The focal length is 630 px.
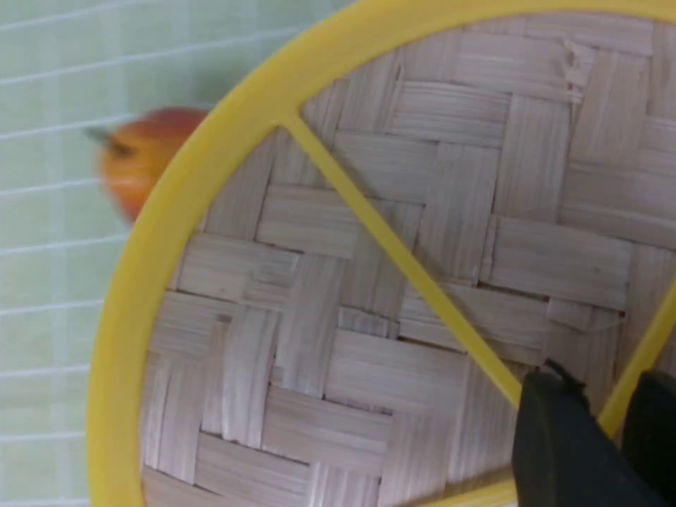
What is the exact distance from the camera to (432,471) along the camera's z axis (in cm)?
12.9

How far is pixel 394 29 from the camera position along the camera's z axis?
5.56 inches

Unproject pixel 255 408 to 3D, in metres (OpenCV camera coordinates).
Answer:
(-0.018, 0.034, 0.139)

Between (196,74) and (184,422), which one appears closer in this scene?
(184,422)

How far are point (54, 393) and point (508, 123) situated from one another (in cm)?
35.4

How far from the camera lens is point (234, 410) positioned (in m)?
0.141

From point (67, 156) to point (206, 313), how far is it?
32.7 cm

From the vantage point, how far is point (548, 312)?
0.426ft

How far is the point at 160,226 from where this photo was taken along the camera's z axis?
0.482ft

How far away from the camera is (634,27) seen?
0.441ft

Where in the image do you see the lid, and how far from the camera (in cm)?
(386, 282), 13.6 cm

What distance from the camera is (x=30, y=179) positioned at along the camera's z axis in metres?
0.428

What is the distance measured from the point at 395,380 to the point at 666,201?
0.067 meters

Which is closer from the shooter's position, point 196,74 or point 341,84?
point 341,84

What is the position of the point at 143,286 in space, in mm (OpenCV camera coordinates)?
(-45, 8, 147)

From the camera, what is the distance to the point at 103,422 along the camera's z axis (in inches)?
5.74

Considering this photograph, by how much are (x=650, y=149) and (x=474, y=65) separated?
41 millimetres
